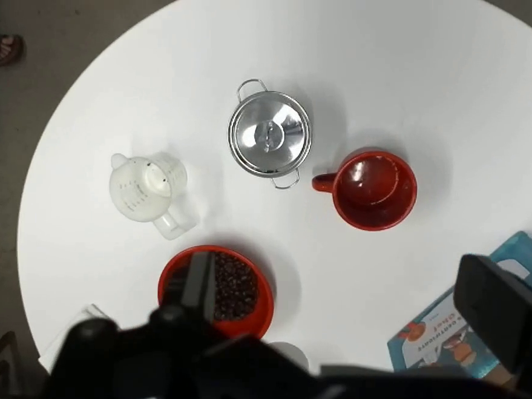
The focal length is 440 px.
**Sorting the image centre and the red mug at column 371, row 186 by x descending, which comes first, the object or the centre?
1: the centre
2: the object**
2

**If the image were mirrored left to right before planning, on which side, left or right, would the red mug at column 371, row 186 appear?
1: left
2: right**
1

